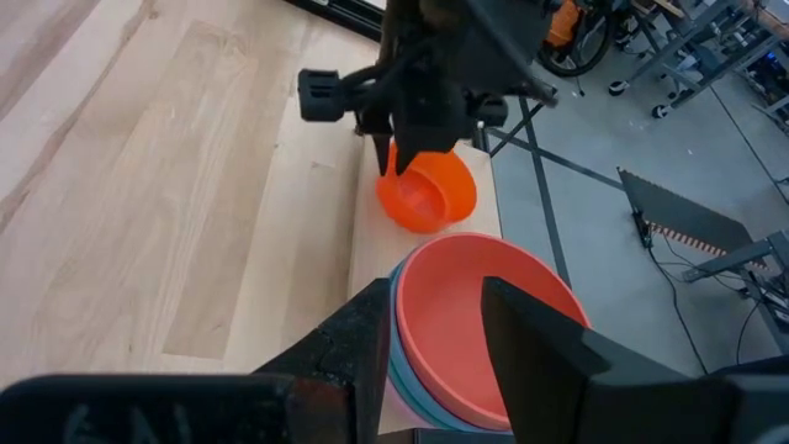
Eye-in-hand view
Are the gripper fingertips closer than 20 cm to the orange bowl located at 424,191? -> No.
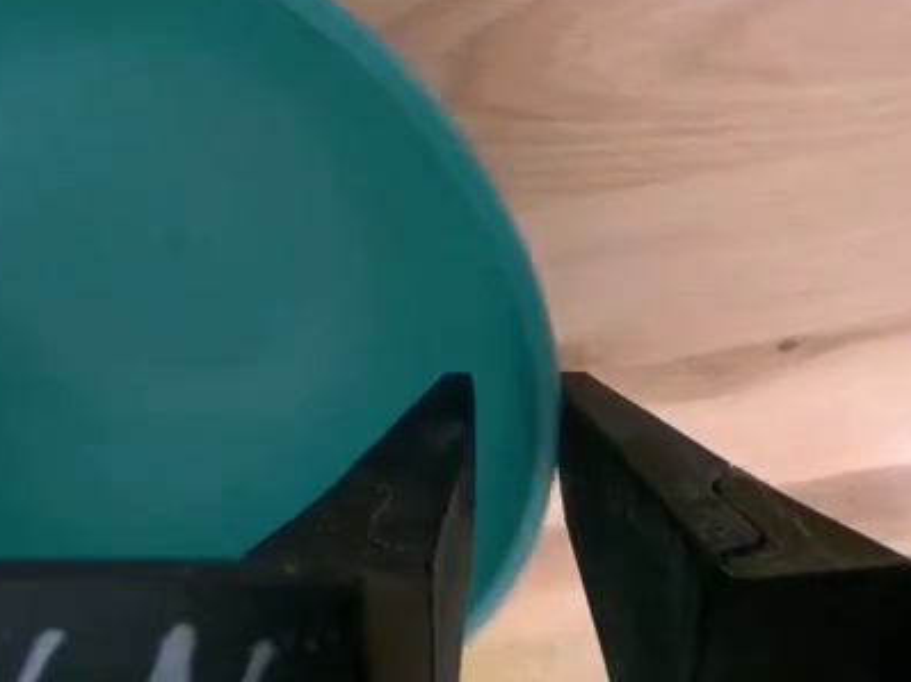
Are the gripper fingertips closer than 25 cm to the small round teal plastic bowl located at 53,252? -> Yes.
